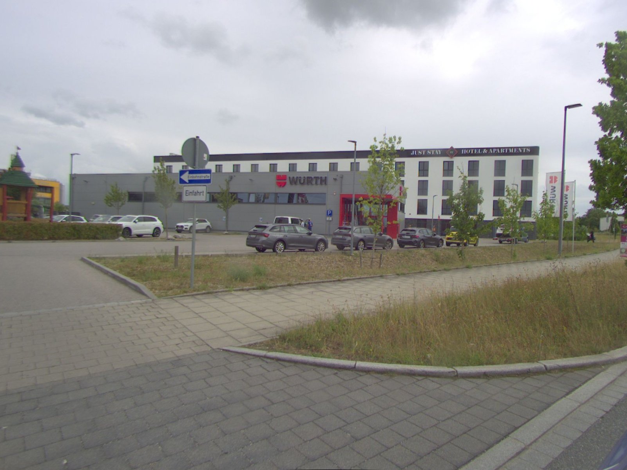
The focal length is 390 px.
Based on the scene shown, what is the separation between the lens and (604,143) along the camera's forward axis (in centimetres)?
1006

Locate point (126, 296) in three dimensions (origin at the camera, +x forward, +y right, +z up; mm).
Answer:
(6951, -3237, -1022)

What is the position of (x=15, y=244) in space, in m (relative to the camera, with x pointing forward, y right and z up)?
(20.54, -15.10, -0.46)

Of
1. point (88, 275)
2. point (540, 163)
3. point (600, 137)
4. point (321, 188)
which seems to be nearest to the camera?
point (88, 275)

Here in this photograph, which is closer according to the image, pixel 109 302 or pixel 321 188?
pixel 109 302

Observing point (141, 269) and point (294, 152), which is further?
point (294, 152)

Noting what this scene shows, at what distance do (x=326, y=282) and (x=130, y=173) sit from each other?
157ft

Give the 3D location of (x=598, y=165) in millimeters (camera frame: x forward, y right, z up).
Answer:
(10301, 7859, 1833)

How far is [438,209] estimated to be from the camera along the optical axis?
65.1 meters

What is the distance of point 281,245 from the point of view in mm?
19059

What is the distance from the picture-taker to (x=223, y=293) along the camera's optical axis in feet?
23.8

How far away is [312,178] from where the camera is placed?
41371 millimetres

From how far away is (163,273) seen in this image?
31.8 ft

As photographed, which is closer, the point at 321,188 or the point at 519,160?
the point at 321,188

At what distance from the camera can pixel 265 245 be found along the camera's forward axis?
18532mm

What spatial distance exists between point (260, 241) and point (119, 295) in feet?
37.8

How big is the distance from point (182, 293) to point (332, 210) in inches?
1327

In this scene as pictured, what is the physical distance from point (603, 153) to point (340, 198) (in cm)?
3004

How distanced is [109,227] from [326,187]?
20870 millimetres

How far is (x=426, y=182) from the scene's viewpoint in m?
66.2

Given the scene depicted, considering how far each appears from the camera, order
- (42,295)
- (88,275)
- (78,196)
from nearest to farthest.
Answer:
(42,295), (88,275), (78,196)

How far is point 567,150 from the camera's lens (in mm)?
18162

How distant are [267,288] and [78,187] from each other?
54421mm
